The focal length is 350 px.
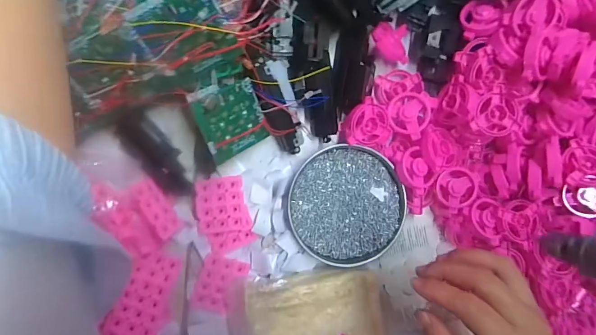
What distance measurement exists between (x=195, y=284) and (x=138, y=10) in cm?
27.7

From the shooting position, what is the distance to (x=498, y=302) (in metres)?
0.251

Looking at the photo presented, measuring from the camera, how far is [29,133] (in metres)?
0.134

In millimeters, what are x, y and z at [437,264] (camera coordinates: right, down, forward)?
(113, 78, 282)

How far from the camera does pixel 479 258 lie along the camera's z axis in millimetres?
273

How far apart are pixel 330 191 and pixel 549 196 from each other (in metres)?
0.249

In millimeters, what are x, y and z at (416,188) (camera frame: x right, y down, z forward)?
(136, 24, 399)

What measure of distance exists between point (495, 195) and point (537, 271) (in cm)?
9.4

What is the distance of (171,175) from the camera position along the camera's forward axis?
365 mm

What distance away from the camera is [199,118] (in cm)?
33.7

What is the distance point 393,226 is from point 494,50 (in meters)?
0.224

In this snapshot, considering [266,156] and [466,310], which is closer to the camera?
[466,310]

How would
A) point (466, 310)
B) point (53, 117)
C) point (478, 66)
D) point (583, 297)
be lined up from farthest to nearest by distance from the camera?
point (583, 297) → point (478, 66) → point (466, 310) → point (53, 117)

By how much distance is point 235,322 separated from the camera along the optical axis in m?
0.383

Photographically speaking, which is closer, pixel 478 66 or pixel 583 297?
pixel 478 66

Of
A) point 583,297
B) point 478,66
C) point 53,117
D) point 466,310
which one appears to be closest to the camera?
point 53,117

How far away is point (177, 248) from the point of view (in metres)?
0.376

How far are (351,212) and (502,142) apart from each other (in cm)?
19.6

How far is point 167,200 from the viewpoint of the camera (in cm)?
36.0

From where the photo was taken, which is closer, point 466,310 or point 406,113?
point 466,310

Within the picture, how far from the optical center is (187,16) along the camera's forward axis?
0.295 metres

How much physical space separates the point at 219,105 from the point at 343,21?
161 millimetres

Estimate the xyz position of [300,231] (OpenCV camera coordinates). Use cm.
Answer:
(0.3, 7.3, 40.2)
